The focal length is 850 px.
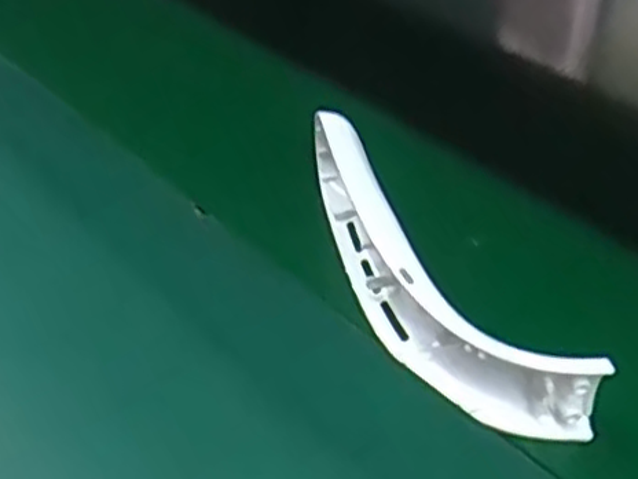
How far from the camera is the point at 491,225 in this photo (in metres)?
0.70

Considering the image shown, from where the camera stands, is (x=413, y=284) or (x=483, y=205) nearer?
(x=413, y=284)

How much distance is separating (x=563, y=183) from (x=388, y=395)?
84.8cm

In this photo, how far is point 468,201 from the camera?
687 mm

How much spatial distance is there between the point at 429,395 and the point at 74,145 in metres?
0.23

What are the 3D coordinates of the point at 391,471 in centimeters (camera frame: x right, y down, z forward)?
(2.7, 8.5, 31.2)

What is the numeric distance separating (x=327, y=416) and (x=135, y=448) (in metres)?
0.09

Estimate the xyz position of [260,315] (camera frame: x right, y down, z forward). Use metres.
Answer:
(-0.026, 0.034, 0.376)

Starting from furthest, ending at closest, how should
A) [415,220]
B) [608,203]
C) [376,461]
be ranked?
[608,203] → [415,220] → [376,461]

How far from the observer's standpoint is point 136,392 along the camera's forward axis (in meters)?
0.37

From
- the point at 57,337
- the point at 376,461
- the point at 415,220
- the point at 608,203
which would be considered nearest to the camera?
the point at 376,461

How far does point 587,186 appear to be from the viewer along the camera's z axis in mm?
1115

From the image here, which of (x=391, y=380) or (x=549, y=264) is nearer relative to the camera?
(x=391, y=380)

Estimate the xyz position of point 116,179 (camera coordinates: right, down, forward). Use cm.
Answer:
(-10.3, -3.0, 42.9)

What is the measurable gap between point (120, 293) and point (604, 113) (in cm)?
81.7

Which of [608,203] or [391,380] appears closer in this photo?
[391,380]

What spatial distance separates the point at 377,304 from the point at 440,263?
314 mm

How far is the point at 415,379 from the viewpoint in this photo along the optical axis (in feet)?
1.15

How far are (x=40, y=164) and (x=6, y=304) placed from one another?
0.264 ft

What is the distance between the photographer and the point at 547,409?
0.34 meters

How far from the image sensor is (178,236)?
1.343 feet

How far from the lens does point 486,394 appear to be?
343 millimetres

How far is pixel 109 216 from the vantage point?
425 millimetres
